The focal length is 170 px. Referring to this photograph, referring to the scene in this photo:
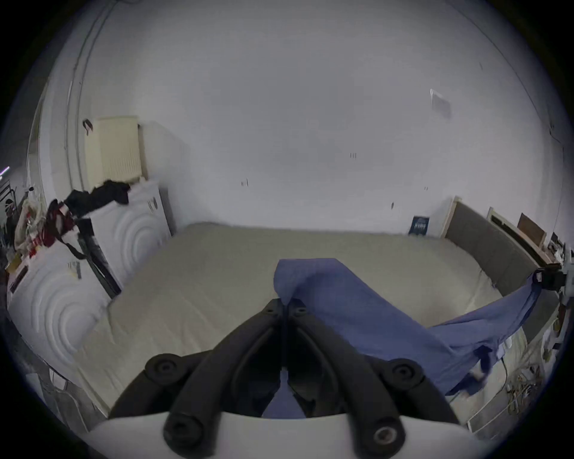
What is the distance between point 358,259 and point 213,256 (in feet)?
2.340

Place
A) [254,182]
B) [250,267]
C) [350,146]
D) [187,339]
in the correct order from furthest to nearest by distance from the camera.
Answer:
1. [254,182]
2. [350,146]
3. [250,267]
4. [187,339]

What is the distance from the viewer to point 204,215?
1111mm

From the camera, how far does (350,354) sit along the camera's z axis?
55mm

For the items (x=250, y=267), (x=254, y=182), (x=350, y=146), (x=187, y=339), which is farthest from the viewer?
(x=254, y=182)

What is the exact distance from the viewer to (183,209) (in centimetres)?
109.9

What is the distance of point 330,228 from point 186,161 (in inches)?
41.83

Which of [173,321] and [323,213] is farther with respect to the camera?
[323,213]

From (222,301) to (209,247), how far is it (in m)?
0.373

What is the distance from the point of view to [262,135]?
2.815 ft

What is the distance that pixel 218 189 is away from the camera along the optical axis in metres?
1.020

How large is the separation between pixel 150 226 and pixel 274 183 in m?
0.834

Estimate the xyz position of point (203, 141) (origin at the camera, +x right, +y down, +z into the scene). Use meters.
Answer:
(-0.519, -0.548, 0.877)

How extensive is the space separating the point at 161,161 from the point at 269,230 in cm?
93.5

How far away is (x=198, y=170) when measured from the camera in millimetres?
963

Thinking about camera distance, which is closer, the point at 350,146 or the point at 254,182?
the point at 350,146

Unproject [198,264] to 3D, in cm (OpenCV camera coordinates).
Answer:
(-40.8, 16.0, 70.4)

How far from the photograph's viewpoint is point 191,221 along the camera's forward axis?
1.139 m

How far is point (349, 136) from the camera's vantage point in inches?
32.50

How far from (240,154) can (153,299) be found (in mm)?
870

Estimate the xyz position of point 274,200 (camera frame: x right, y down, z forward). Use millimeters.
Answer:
(-78, -186, 1033)

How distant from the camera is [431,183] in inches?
35.15
